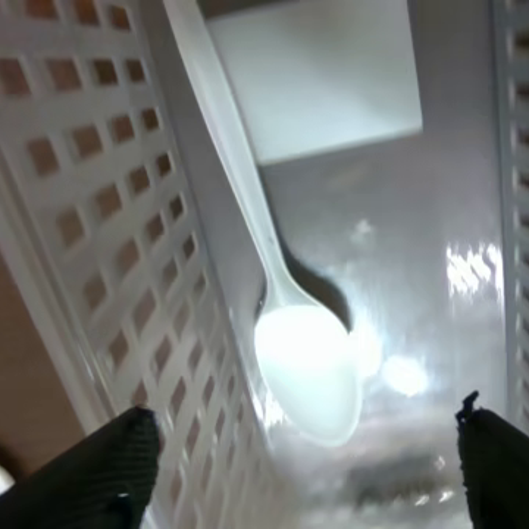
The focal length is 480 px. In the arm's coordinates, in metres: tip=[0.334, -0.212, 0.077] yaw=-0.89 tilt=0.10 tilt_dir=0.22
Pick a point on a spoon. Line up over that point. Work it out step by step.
Spoon: pixel (301, 335)
Where the gripper would land: (290, 274)
Gap right in the picture ~ 0.005 m
Gap up in the picture ~ -0.026 m
Picture right, in the arm's axes = (cos(yaw), sin(yaw)) = (cos(-0.89), sin(-0.89)) = (0.629, -0.777)
Picture up, in the arm's axes = (-sin(yaw), cos(yaw)) = (0.777, 0.629)
Move = gap right * picture right + gap up * picture up = 0.005 * (0.629, -0.777) + (-0.026) * (0.777, 0.629) = (-0.017, -0.020) m
New position = tip + move = (0.334, -0.212) + (-0.017, -0.020) = (0.317, -0.232) m
Distance to move = sqrt((-0.017)**2 + (-0.020)**2) = 0.026 m
Lined up before the move (within 0.02 m)? 0.026 >= 0.02, so no
